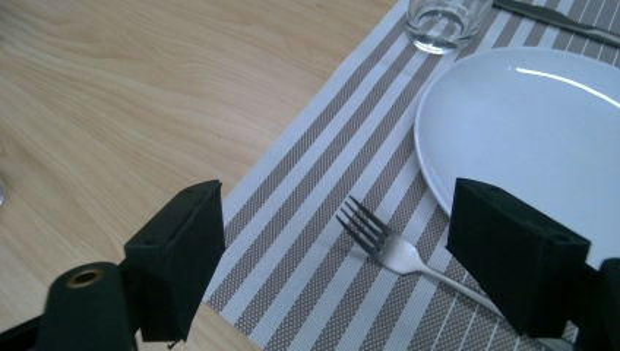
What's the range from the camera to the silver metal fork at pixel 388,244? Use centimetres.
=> 20.6 centimetres from the camera.
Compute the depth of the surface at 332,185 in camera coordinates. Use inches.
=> Roughly 9.2 inches.
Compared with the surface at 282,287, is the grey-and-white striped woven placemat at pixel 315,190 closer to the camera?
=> nope
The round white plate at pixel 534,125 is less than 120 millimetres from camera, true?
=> nope
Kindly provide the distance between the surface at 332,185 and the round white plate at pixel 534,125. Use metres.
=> 0.167 metres
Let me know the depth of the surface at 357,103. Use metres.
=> Looks like 0.268 metres.
